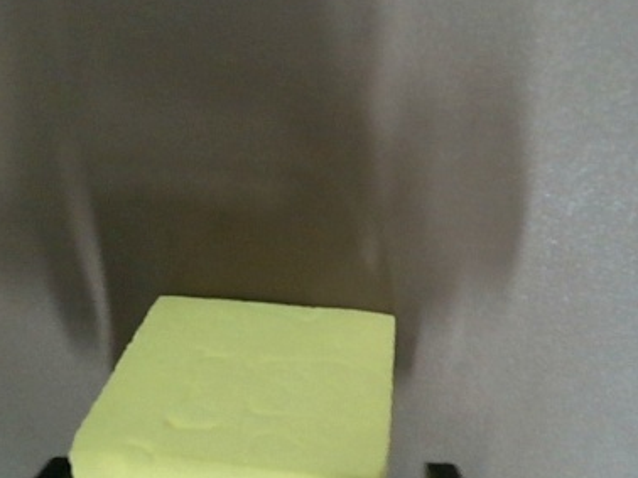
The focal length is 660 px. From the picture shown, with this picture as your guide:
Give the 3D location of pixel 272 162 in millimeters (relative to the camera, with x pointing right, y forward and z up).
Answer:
(-11, 153, 18)

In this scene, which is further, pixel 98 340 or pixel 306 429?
pixel 98 340

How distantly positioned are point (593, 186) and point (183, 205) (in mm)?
95

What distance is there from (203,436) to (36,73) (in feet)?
0.30

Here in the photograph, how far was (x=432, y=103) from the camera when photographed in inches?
5.62

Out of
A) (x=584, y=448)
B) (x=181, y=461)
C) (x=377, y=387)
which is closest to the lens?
(x=181, y=461)

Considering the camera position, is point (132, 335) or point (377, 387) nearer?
point (377, 387)

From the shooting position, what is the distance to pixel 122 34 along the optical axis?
14.5 cm

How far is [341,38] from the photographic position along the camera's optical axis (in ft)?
0.46

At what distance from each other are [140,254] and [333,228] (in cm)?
5.1

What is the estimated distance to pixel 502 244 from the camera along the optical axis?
15.4 cm

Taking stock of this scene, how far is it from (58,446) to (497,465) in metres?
0.13

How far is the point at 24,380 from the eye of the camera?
19.2 cm

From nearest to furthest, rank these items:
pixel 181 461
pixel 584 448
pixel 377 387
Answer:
pixel 181 461 → pixel 377 387 → pixel 584 448

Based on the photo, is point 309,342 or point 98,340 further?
point 98,340

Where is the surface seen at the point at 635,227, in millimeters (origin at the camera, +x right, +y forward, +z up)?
(71, 149, 3)

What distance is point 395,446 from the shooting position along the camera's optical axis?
18.3cm

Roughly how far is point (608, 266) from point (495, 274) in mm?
25

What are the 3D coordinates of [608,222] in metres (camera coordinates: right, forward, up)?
(0.065, 0.149, 0.004)

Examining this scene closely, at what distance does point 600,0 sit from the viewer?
0.13m

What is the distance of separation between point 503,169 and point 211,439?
0.278 ft

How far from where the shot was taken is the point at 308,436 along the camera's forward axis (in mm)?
123

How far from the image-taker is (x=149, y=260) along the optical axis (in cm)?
16.8
